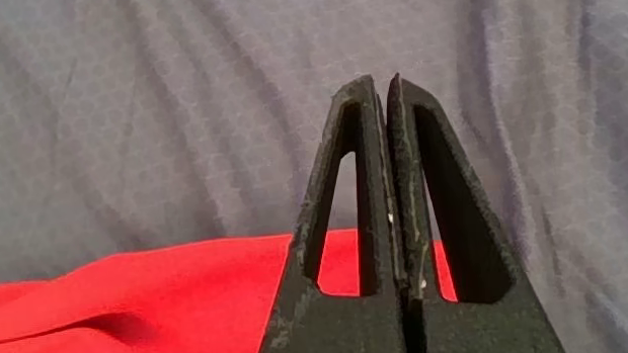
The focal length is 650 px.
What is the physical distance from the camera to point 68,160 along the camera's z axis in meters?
0.277

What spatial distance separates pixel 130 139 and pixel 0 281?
7.7 centimetres

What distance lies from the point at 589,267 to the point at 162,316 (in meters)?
0.159

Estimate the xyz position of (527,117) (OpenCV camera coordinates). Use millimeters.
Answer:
(84, -24, 257)

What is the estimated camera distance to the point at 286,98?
27.2 cm

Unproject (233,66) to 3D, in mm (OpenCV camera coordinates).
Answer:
(-34, -48, 277)

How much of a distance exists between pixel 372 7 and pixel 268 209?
0.319 feet

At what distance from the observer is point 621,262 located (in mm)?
240

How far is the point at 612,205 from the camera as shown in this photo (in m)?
0.245

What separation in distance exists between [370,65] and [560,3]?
8.4cm

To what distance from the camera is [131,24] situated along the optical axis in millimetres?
286

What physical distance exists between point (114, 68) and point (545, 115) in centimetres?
18.2

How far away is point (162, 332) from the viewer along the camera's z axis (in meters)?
0.249

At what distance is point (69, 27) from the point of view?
0.949 ft

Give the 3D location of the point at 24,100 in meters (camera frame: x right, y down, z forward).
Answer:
(-0.126, -0.033, 0.285)

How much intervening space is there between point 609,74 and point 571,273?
0.080 metres

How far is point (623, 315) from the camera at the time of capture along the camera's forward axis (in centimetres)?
23.6

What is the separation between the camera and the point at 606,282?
0.787ft
